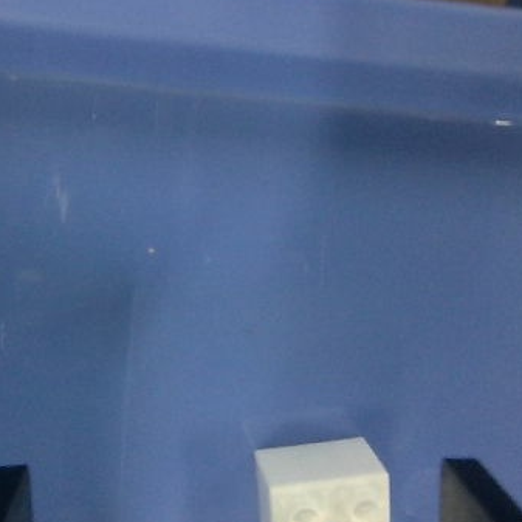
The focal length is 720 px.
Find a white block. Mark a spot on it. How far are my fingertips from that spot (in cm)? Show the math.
Where the fingertips would meet: pixel (230, 483), depth ≈ 16.0 cm
White block: pixel (322, 490), depth ≈ 18.4 cm
Forward = object depth − fingertip depth = 18.4 − 16.0 = 2.4 cm
Right of the fingertips ≈ 2.6 cm
Down from the fingertips ≈ 1.0 cm
Distance = √(forward² + right² + down²) = √(2.4² + 2.6² + 1.0²) = 3.7 cm
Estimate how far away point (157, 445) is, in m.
0.200
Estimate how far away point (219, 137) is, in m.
0.184
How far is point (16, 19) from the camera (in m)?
0.146
